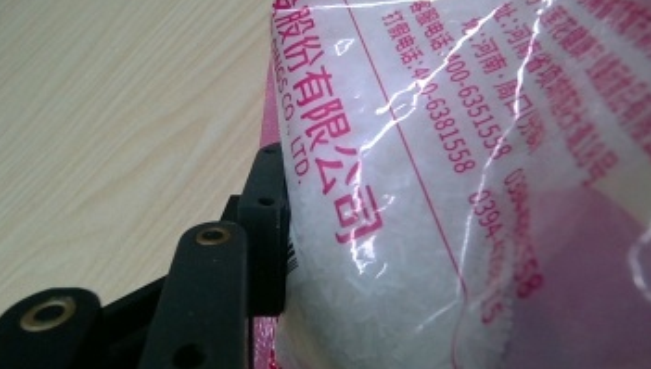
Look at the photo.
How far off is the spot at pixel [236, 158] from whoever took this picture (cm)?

14.6

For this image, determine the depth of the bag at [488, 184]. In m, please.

0.061

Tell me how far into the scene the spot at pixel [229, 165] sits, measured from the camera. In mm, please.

146

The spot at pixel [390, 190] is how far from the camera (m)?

0.061

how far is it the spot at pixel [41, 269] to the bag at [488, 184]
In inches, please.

6.8

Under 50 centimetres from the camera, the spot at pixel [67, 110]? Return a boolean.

True

